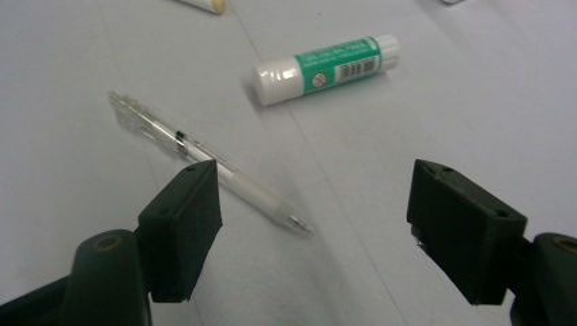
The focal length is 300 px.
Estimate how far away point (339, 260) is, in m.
0.162
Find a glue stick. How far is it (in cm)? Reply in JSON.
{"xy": [289, 78], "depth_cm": 17.8}
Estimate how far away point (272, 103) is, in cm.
18.8
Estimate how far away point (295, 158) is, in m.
0.182
